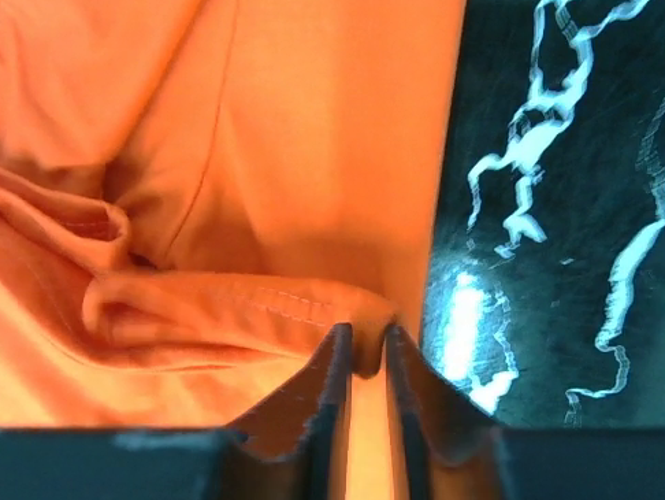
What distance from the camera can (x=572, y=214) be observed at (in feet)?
0.548

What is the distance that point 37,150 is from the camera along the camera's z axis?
18.4cm

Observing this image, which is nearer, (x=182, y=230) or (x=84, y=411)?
(x=182, y=230)

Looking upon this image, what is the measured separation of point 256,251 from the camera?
188 millimetres

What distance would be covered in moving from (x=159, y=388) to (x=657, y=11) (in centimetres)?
21.0

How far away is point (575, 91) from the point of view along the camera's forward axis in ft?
0.507

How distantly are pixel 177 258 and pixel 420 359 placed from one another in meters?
0.112

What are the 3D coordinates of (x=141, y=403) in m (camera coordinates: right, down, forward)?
(-0.077, 0.062, 0.220)

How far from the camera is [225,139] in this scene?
7.04 inches

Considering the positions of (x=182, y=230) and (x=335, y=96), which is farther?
(x=182, y=230)

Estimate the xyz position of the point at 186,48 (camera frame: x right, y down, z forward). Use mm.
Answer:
(-45, -63, 172)

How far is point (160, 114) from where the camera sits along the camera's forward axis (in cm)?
18.0

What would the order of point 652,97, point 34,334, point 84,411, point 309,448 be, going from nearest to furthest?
point 309,448 < point 652,97 < point 34,334 < point 84,411

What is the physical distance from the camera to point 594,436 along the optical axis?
1.29 inches

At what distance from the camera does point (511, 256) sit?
178mm

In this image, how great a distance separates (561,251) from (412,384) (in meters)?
0.100

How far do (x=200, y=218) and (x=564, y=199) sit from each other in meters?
0.122

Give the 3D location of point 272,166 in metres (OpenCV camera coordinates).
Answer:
(-0.019, -0.027, 0.178)

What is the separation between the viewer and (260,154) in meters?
0.178

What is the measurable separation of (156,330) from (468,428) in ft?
0.443

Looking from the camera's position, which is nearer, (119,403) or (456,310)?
(456,310)

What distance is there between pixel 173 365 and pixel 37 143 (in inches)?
3.37

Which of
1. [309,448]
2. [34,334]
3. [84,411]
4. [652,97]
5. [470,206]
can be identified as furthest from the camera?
[84,411]
